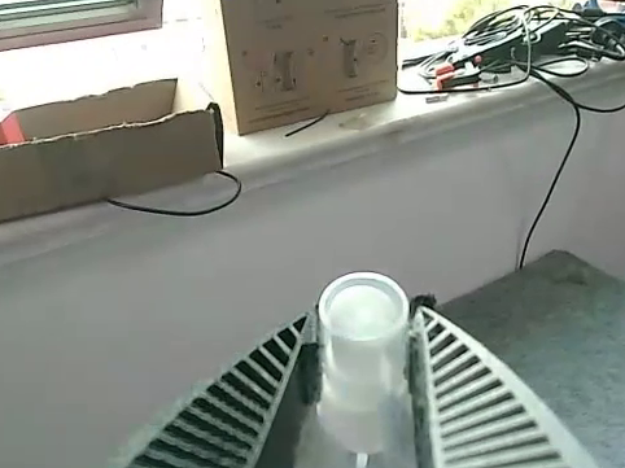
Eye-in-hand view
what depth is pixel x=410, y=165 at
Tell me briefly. Estimated at 24.1 in.
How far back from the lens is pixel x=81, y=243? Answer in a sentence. It's 18.5 in away.
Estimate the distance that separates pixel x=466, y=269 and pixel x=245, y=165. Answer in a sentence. That's roughly 13.9 in.
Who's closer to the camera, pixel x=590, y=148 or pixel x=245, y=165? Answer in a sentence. The nearer one is pixel x=245, y=165.
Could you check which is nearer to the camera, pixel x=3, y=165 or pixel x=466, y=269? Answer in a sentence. Pixel x=3, y=165 is nearer the lens.
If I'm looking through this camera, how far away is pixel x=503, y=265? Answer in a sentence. That's 29.9 in.
